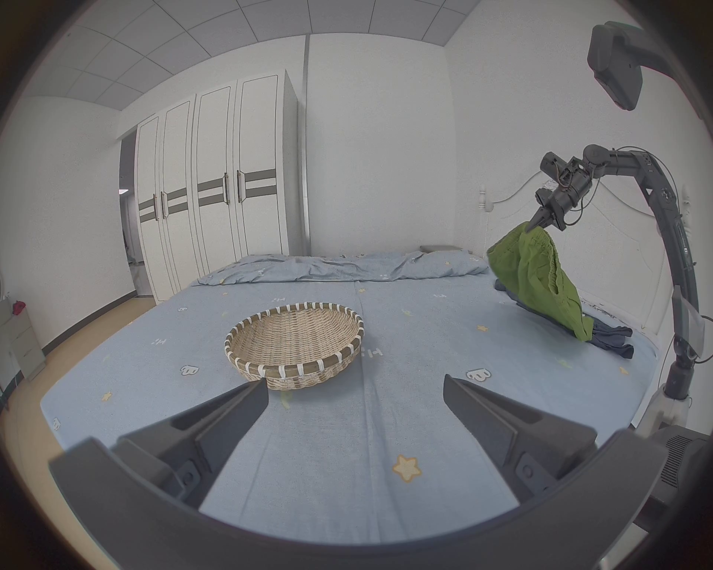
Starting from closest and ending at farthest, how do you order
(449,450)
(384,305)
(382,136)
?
(449,450)
(384,305)
(382,136)

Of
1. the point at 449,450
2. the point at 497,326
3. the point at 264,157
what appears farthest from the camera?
the point at 264,157

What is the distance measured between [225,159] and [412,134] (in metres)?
1.69

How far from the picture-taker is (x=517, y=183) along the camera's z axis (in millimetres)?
926

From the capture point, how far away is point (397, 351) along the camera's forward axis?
411mm

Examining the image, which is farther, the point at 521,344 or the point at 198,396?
the point at 521,344

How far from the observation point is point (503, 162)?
101.1cm

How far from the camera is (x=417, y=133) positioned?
1.57 meters

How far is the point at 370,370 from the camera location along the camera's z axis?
0.36m

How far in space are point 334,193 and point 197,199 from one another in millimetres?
1203

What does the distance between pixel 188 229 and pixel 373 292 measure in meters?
1.59

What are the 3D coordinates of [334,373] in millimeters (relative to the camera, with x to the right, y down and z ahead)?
(-36, 142, 293)

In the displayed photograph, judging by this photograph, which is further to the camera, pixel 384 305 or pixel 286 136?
pixel 286 136

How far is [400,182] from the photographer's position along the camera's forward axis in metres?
1.73

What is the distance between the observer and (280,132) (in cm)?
108.5

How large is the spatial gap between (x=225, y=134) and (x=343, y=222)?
4.188ft

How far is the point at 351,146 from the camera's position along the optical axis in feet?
5.25

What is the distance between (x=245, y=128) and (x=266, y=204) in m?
0.62

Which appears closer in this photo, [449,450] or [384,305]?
[449,450]

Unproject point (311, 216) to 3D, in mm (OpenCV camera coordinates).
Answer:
(-438, -669, 1791)

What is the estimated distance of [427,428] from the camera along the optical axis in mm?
234

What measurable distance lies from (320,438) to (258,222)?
1.42 metres

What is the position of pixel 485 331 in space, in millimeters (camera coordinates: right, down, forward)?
(355, 127, 459)
